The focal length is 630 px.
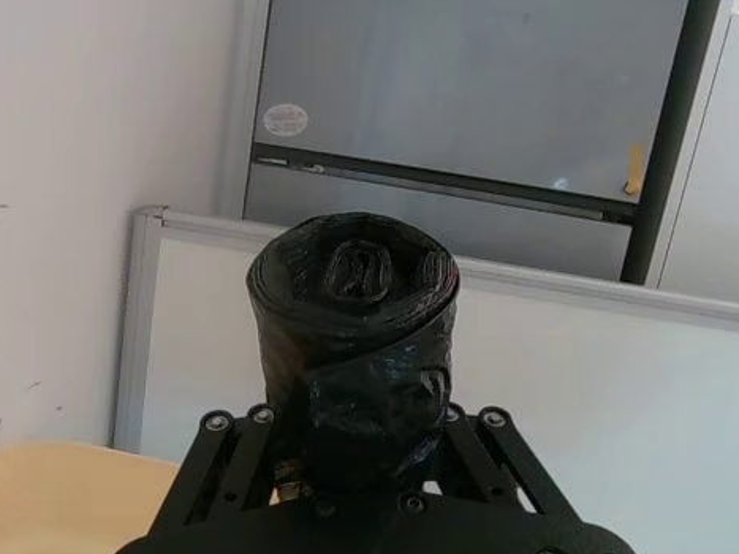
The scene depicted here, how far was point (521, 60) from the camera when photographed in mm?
872

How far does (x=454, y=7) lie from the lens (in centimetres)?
86.9

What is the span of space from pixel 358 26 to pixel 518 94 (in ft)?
0.786

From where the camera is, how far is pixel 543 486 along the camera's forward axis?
0.135 meters

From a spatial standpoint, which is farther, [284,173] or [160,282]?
[284,173]

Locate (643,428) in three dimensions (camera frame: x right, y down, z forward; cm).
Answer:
(28.4, 15.7, 65.0)

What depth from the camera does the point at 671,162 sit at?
86.3cm

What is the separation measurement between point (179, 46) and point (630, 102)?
1.941ft

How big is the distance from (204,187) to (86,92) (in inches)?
12.04

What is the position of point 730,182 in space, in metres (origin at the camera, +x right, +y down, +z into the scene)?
(0.482, -0.125, 0.855)

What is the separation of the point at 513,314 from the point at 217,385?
12.99 inches

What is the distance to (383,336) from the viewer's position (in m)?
0.116

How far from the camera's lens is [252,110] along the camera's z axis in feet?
2.956

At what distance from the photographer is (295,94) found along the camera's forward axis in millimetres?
898

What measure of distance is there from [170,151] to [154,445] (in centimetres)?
34.4

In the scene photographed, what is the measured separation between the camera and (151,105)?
2.215ft

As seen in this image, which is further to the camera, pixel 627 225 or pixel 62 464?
pixel 627 225

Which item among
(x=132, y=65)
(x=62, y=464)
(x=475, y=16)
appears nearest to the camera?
(x=62, y=464)

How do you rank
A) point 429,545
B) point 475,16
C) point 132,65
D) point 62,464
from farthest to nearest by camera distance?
1. point 475,16
2. point 132,65
3. point 62,464
4. point 429,545

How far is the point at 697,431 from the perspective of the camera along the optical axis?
25.36 inches

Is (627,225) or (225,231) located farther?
(627,225)

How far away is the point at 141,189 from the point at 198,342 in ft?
0.593

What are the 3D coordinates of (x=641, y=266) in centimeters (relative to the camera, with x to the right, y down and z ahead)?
(38.1, -1.4, 88.9)
